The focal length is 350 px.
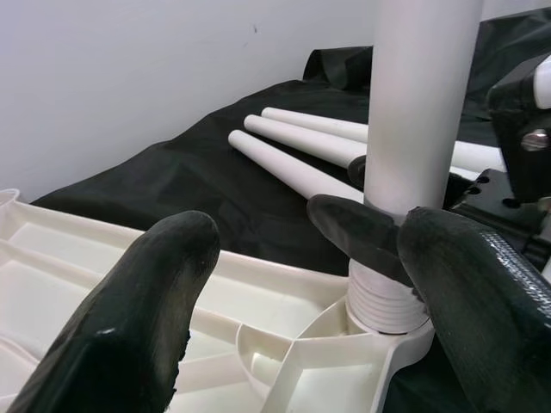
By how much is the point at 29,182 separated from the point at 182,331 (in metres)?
0.541

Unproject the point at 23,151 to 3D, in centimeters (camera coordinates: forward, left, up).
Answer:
(48.0, 36.0, 7.6)

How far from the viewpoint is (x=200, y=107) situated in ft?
2.075

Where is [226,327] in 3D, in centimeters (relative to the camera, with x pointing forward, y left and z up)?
(22.1, 3.5, -7.7)

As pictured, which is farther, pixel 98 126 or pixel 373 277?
pixel 98 126

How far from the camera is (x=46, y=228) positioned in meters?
0.366

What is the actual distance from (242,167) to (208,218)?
1.090ft

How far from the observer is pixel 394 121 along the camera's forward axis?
138mm

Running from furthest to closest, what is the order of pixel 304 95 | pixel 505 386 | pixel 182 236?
pixel 304 95
pixel 182 236
pixel 505 386

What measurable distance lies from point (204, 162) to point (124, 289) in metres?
0.403

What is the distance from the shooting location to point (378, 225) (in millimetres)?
155

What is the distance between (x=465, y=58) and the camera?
4.93 inches

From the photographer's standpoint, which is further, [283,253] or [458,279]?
[283,253]

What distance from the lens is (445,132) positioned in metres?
0.138

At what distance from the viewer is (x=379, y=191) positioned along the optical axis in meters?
0.157

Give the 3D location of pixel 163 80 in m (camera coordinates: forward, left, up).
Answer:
(0.574, 0.196, 0.208)

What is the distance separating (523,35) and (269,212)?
18.50 inches

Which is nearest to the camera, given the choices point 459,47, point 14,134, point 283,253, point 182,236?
point 182,236

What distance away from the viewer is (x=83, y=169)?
0.534 metres

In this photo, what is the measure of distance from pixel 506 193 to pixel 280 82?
2.149ft

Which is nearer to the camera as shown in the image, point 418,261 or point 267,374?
point 418,261

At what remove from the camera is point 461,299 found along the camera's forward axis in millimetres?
71

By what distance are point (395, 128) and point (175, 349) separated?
4.46 inches
